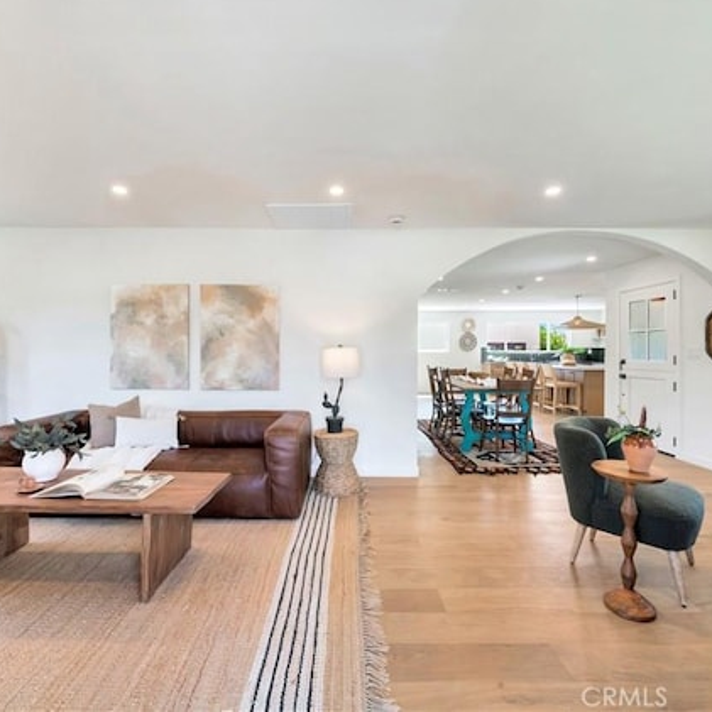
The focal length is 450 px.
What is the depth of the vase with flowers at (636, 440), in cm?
214.6
